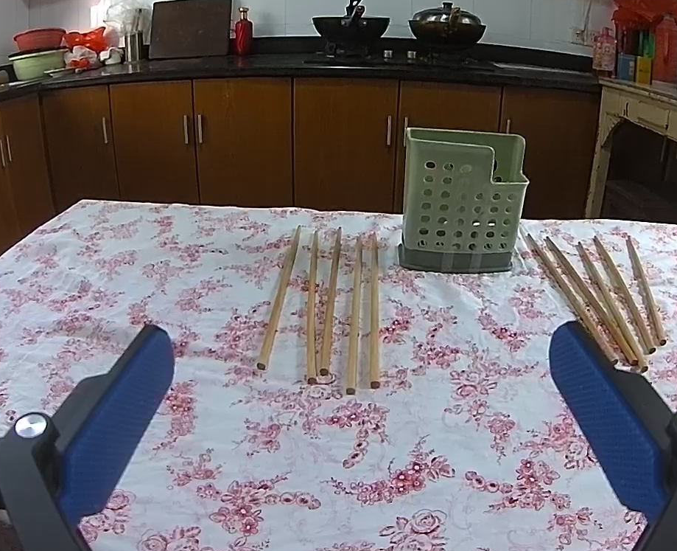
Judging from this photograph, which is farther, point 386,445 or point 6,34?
point 6,34

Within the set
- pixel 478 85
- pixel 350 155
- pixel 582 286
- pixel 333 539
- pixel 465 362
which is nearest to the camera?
pixel 333 539

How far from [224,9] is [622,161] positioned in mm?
1876

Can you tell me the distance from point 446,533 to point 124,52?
2.35m

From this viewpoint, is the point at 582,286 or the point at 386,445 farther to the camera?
the point at 582,286

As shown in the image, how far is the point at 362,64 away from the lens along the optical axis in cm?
148.8

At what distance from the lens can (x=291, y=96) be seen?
4.910 feet

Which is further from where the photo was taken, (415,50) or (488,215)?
(415,50)

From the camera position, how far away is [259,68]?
145.9cm

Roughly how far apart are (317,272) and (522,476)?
0.30 metres

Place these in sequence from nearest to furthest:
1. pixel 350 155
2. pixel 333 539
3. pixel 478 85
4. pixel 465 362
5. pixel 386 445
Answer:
pixel 333 539 < pixel 386 445 < pixel 465 362 < pixel 478 85 < pixel 350 155

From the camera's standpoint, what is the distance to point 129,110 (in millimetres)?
1540

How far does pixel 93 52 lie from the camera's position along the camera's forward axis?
5.999 feet

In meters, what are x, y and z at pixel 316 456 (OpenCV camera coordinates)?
(-0.015, 0.117, 0.274)

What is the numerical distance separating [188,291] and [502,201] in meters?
0.33

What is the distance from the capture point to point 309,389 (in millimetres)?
328

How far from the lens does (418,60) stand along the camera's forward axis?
5.084 feet

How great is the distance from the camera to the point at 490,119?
149.4 centimetres

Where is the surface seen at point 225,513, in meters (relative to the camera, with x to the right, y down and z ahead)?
(-0.066, 0.140, 0.232)

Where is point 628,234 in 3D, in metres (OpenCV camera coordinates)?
(0.426, -0.045, 0.567)

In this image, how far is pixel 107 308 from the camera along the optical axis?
0.40m

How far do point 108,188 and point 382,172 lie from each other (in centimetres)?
114.1

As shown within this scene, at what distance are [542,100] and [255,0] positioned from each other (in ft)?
4.50
